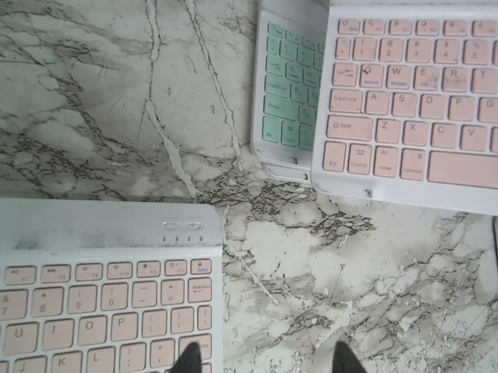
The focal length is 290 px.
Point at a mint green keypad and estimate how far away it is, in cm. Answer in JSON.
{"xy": [294, 51], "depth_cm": 25.7}
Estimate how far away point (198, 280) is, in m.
0.193
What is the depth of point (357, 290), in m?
0.243
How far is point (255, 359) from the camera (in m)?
0.202
